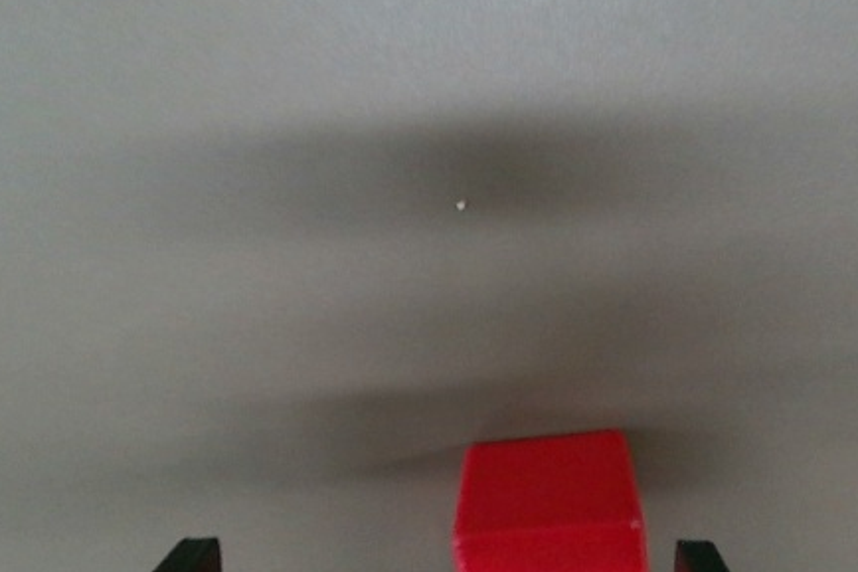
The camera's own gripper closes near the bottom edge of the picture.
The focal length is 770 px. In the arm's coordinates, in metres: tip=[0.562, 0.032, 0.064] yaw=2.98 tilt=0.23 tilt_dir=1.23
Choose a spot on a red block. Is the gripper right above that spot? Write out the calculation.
Red block: pixel (546, 535)
Where the gripper would land: (473, 397)
Offset right in the picture: about 0.021 m
Offset up in the picture: about -0.016 m
Picture right, in the arm's axes = (cos(yaw), sin(yaw)) = (cos(2.98), sin(2.98)) = (-0.987, 0.161)
Picture up, in the arm's axes = (-sin(yaw), cos(yaw)) = (-0.161, -0.987)
Move = offset right * picture right + offset up * picture up = 0.021 * (-0.987, 0.161) + (-0.016) * (-0.161, -0.987) = (-0.018, 0.019) m
Target = tip + move = (0.562, 0.032) + (-0.018, 0.019) = (0.544, 0.051) m
Length of the move = sqrt((-0.018)^2 + 0.019^2) = 0.026 m
Lined up (within 0.02 m)? 0.026 >= 0.02, so no
